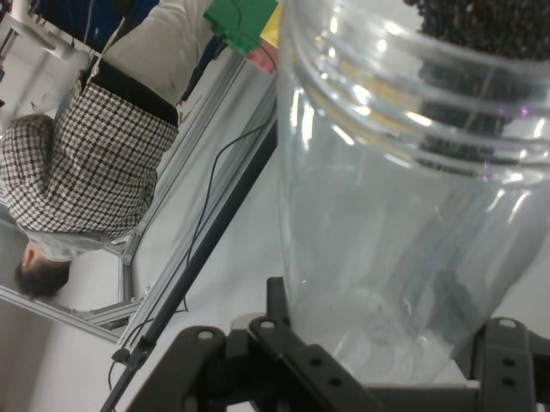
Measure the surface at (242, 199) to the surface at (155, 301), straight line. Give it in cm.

141.2 centimetres

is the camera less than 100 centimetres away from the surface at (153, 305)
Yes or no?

No

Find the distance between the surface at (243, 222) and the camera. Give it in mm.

1798 millimetres

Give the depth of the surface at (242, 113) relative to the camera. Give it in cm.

251.9 centimetres

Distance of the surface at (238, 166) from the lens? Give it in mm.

2133 millimetres

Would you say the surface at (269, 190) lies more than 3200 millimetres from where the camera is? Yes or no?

No

